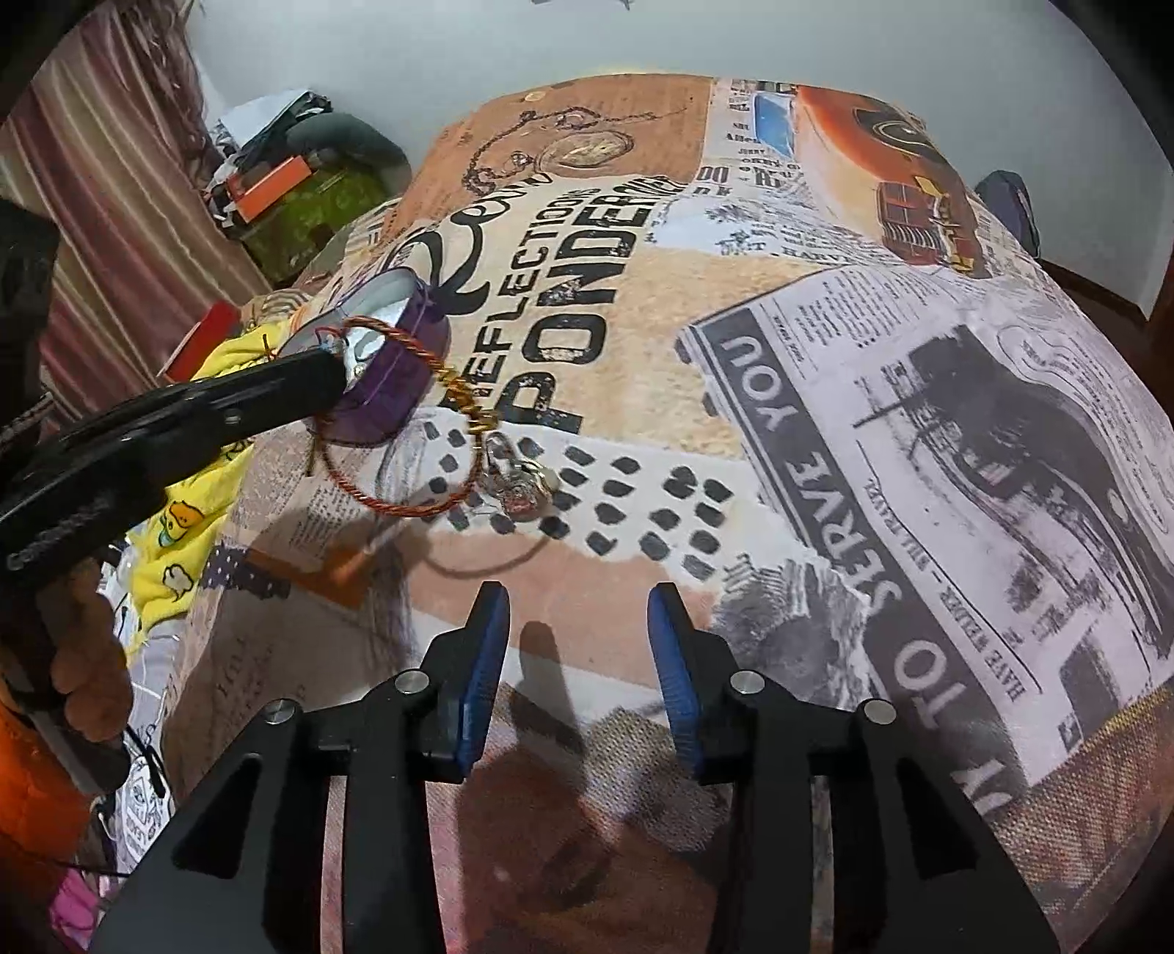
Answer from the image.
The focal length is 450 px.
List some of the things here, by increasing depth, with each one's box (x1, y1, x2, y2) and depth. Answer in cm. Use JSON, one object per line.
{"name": "purple metal tin", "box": [280, 268, 451, 446], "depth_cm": 18.9}
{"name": "orange box", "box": [236, 156, 312, 222], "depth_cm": 100.6}

